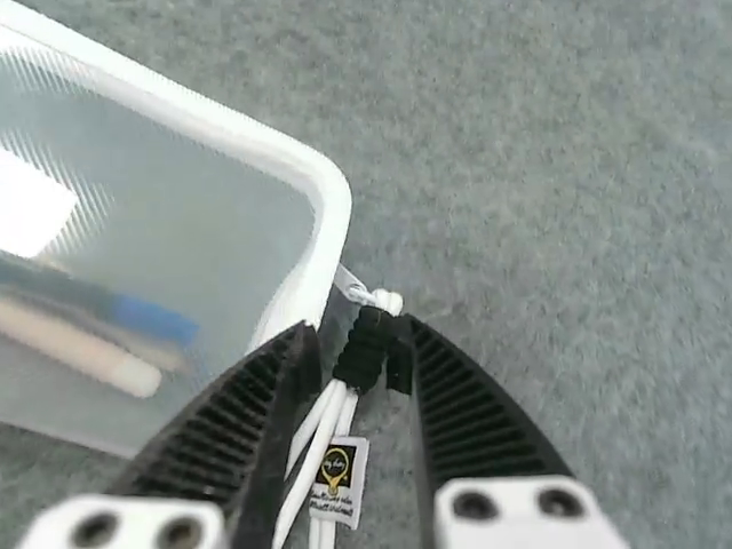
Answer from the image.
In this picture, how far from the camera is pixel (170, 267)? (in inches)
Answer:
About 7.1 inches
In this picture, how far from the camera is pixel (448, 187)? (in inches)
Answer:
About 9.5 inches
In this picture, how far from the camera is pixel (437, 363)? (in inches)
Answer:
About 4.4 inches
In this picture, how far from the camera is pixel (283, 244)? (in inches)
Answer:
About 7.7 inches
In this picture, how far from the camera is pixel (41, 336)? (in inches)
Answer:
About 6.5 inches
